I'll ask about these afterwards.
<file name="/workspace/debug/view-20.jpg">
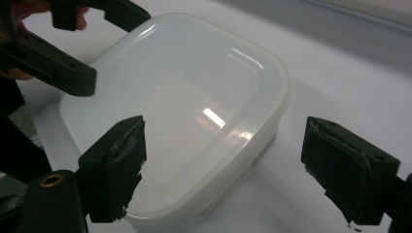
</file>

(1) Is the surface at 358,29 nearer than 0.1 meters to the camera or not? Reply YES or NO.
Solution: NO
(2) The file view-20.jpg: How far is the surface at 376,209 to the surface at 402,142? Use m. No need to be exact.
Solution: The direct distance between the surface at 376,209 and the surface at 402,142 works out to 0.11 meters.
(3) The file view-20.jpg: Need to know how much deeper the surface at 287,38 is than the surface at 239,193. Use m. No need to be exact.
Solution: The distance from the camera to the surface at 287,38 exceeds that to the surface at 239,193 by 0.06 meters.
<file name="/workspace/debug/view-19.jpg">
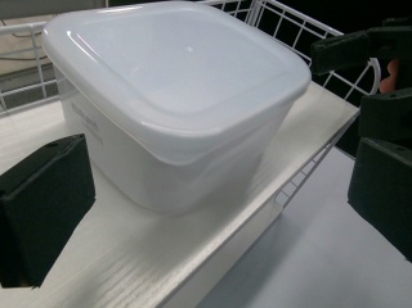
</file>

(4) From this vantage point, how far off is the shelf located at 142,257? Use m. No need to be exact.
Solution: The camera depth at the shelf located at 142,257 is 0.14 meters.
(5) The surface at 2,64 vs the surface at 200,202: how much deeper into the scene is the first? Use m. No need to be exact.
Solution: The distance from the camera to the surface at 2,64 exceeds that to the surface at 200,202 by 1.32 meters.
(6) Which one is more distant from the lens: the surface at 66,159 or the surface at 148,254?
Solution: Of the pair the surface at 66,159 and the surface at 148,254, the one farther out is the surface at 148,254.
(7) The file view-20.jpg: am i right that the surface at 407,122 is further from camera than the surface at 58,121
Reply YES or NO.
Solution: NO
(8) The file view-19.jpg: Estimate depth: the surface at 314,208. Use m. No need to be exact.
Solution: As far as I can tell, the surface at 314,208 is 0.44 meters from the camera.
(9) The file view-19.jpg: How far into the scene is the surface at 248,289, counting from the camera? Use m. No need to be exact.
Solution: The surface at 248,289 sits 0.33 meters from the camera.
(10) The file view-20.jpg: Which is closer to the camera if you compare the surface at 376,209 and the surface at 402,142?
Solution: Out of the surface at 376,209 and the surface at 402,142, closest to the camera is the surface at 376,209.
